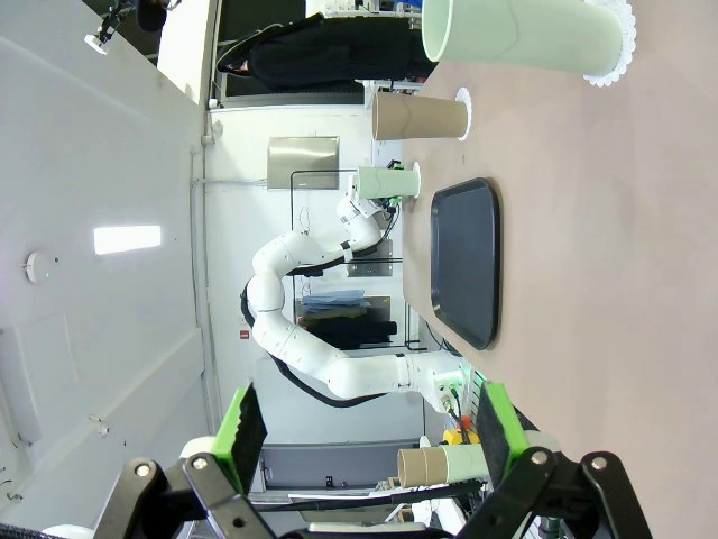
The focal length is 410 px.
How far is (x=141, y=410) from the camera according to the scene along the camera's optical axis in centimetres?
255.0

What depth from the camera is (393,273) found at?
440.1 cm

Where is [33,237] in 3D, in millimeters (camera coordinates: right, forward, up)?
(-1612, 1503, 210)

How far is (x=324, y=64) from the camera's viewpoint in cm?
218.6

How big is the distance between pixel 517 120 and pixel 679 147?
28.0 centimetres

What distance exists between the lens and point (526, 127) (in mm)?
448

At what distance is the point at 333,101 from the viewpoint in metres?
4.33

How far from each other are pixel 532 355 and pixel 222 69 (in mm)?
2674

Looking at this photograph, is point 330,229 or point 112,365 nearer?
point 112,365

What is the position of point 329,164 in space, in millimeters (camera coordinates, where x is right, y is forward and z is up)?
(-393, 4366, 1281)

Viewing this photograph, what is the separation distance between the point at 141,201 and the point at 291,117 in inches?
84.91

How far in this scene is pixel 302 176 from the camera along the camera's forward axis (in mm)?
4348

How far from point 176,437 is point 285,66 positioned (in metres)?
3.14

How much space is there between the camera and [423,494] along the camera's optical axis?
748mm

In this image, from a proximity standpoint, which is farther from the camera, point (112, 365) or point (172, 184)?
point (172, 184)

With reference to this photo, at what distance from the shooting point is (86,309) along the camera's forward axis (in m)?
2.01

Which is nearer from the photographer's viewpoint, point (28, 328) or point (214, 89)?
point (28, 328)

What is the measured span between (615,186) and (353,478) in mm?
5260

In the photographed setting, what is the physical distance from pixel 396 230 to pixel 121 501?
4422mm

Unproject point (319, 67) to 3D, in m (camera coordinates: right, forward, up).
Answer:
(-0.276, 2.225, 1.284)

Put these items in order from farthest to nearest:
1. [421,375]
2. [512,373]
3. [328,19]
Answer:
[328,19]
[421,375]
[512,373]

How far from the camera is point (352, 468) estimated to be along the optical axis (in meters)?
4.80

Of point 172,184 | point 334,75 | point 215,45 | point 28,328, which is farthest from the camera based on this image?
point 215,45
